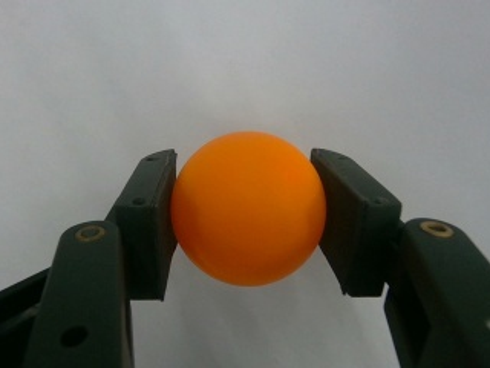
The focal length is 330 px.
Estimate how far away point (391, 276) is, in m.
0.077
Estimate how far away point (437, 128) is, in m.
0.125
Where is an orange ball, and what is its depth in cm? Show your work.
Pixel: (248, 203)
Endpoints: (248, 132), (248, 284)
Span in the image = 284 - 132 = 152 px
Real span ≈ 4.2 cm
Depth = focal length × real span / span in the image = 330 × 4.2 / 152 = 9.1 cm
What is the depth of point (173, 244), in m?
0.097
